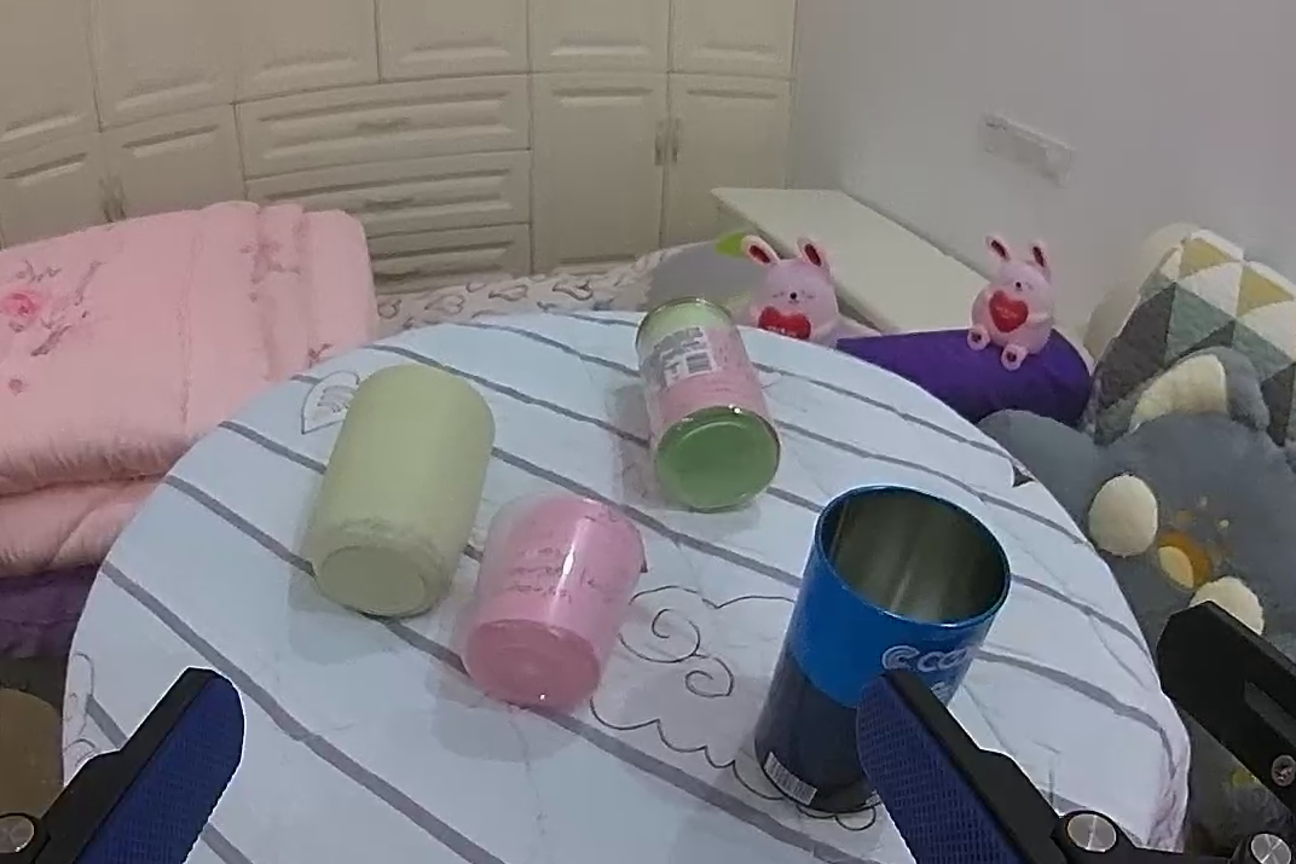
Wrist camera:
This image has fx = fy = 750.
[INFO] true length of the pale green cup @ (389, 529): 12.2 cm.
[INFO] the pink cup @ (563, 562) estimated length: 8.7 cm.
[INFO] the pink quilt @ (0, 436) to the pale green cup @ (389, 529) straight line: 72.2 cm.
